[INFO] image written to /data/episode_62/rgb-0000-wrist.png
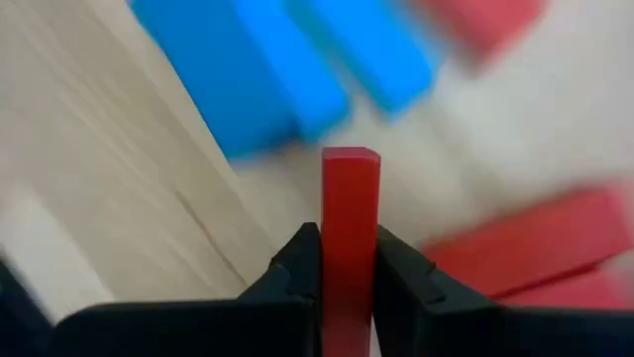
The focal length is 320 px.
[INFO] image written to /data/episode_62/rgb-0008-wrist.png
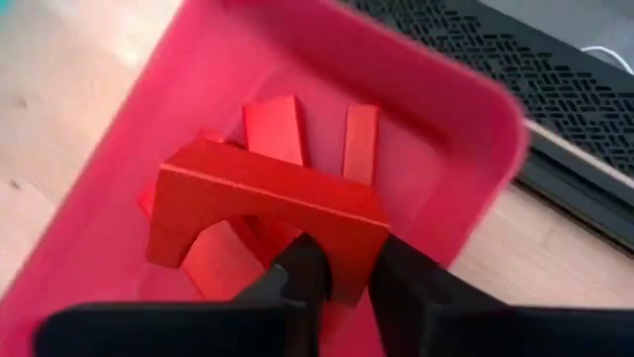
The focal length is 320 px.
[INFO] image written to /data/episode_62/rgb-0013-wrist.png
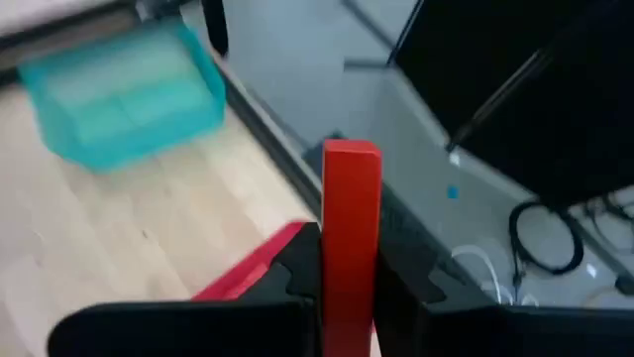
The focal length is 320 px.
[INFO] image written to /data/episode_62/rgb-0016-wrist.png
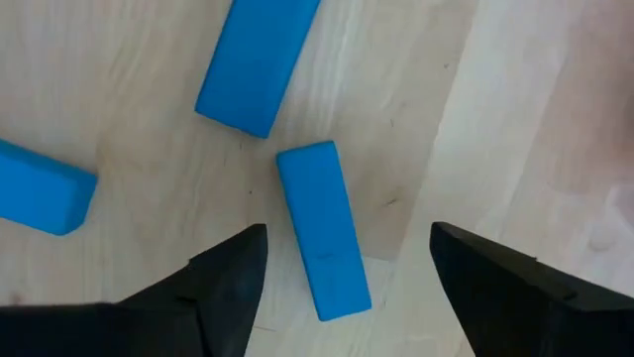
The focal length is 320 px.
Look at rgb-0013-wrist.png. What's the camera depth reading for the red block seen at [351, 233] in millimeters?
81 mm or so.
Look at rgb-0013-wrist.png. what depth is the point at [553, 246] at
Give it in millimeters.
The camera is 1269 mm from the point at [553, 246].
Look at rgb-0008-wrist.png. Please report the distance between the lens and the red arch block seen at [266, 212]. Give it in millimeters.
Close to 81 mm.
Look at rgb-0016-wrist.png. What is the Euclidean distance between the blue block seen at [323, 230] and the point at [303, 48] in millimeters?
Around 75 mm, point to point.
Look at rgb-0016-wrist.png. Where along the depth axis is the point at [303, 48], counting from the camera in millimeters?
Estimated at 132 mm.
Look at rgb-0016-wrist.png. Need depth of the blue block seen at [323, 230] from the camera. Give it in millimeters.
The camera is 129 mm from the blue block seen at [323, 230].
